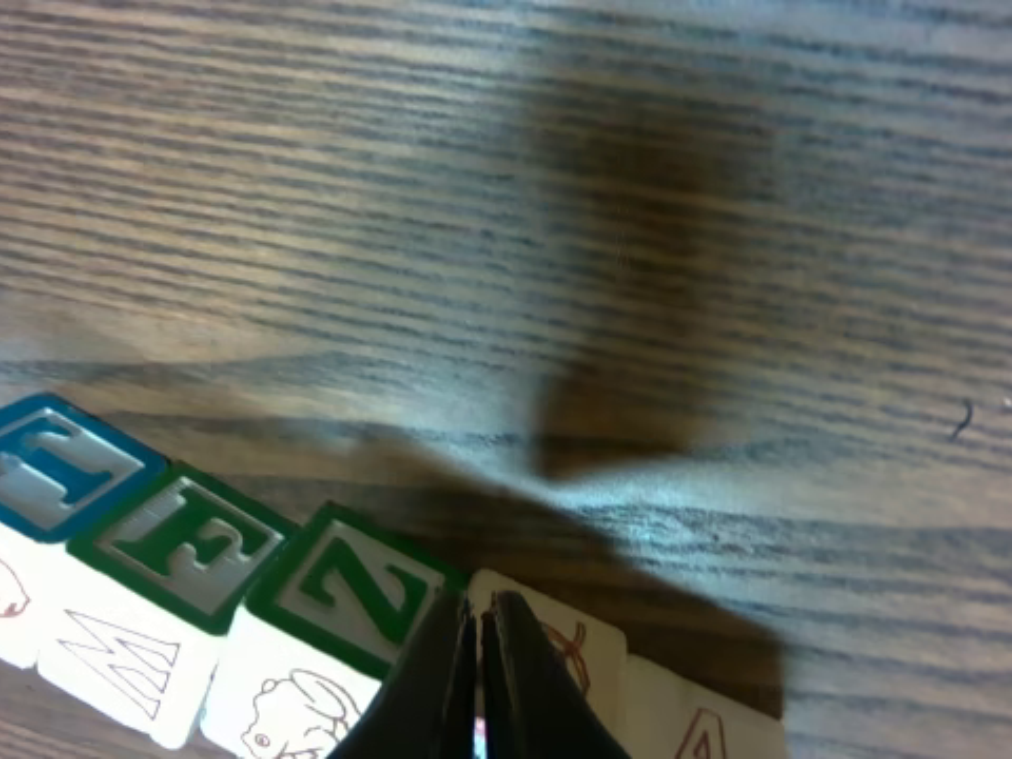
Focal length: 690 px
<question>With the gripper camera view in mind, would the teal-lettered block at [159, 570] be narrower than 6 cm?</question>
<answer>yes</answer>
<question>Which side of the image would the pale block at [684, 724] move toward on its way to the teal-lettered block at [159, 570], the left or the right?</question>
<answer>left</answer>
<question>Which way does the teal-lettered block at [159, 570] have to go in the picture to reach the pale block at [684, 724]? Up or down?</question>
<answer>down</answer>
